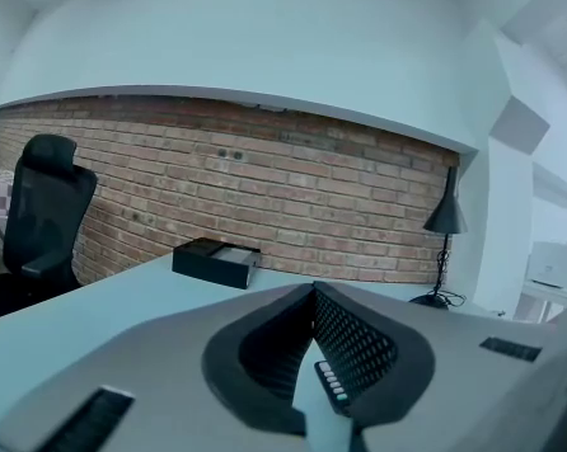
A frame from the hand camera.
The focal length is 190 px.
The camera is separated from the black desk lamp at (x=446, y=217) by 17.7 in.
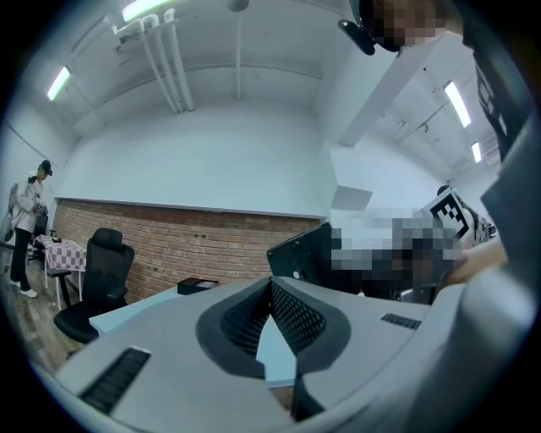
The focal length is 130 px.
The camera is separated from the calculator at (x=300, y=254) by 7.2 in.
